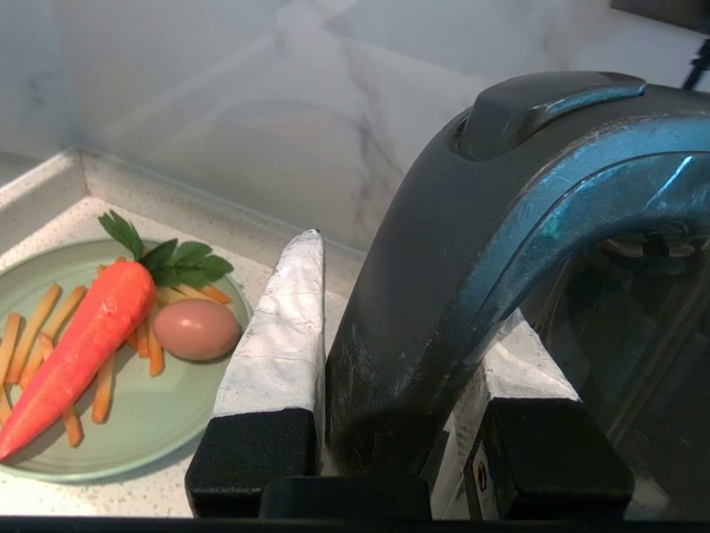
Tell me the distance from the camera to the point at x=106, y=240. Somewhere near 39.7 cm.
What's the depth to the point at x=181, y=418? Close to 32.0 cm.
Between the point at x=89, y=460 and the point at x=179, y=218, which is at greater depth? The point at x=179, y=218 is more distant.
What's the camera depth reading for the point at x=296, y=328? Approximately 10.0 cm.
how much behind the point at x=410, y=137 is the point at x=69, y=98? by 8.8 cm
